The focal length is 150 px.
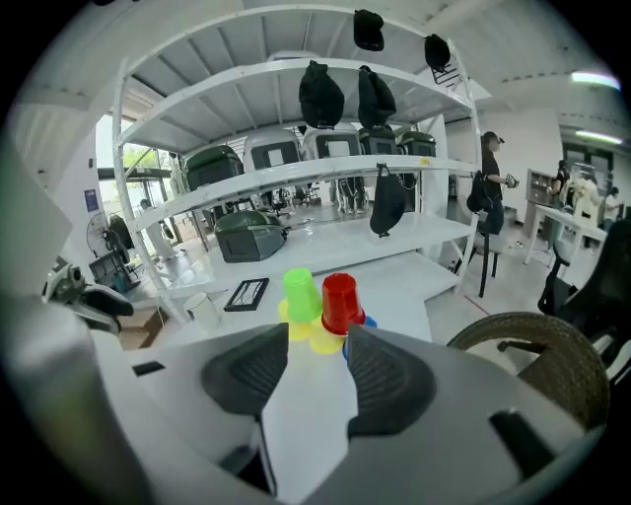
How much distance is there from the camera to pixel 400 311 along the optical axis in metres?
0.307

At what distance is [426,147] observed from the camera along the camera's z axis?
782 mm

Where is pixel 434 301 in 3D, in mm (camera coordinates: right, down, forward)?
(929, 396, 1002)

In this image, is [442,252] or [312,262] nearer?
[312,262]

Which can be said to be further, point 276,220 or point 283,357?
point 276,220

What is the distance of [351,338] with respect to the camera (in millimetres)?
99

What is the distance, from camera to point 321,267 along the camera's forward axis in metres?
0.639

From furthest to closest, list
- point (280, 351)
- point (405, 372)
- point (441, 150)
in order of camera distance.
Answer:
point (441, 150), point (280, 351), point (405, 372)

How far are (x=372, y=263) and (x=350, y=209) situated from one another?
2378 millimetres

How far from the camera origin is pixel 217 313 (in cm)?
36.0

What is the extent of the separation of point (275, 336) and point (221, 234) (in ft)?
2.477

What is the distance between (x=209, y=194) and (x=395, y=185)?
26.36 inches

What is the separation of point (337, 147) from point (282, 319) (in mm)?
778

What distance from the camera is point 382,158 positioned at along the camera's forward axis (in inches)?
19.72

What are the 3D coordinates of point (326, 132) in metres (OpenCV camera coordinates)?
(0.034, -0.582, 0.607)

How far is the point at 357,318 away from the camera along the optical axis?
0.206 m

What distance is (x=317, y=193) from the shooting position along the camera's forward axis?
16.380 feet

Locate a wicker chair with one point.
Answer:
(513,318)
